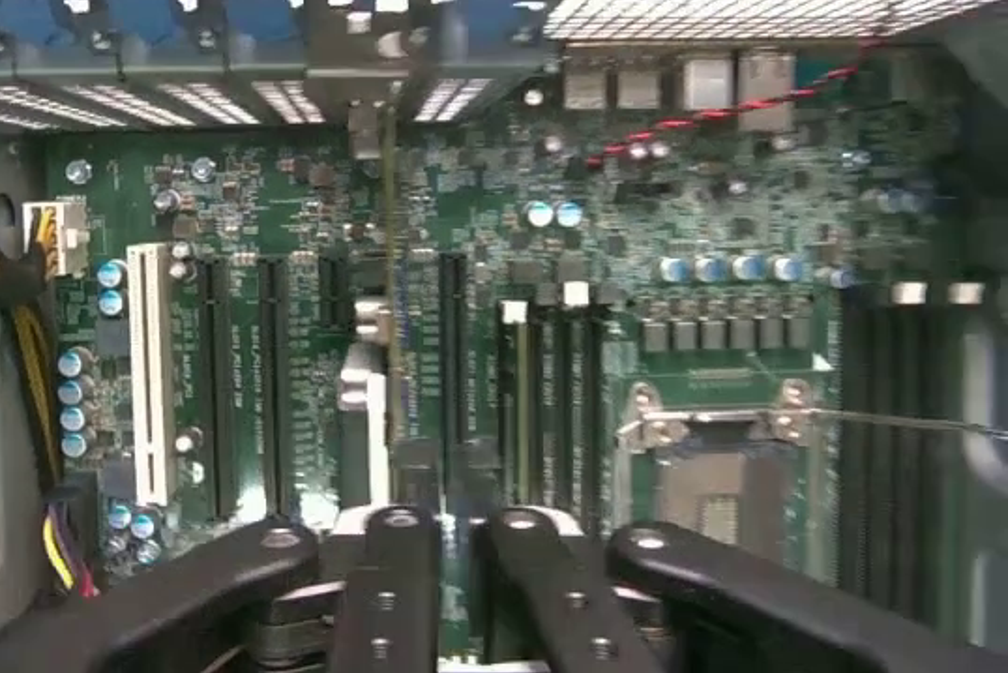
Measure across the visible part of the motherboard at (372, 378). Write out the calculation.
Actual span ≈ 27.3 cm
Endpoints: (62, 424), (840, 309)
Span in pixels = √((840 − 62)² + (424 − 309)²) = 786 px
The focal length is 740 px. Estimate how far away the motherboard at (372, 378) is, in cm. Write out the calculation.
Depth = focal length × actual span ÷ span in pixels = 740 × 27.3 ÷ 786 = 25.7 cm
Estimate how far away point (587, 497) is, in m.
0.26
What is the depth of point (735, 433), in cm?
26.1
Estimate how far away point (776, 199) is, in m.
0.26
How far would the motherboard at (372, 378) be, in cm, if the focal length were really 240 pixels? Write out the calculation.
Depth = focal length × actual span ÷ span in pixels = 240 × 27.3 ÷ 786 = 8.3 cm
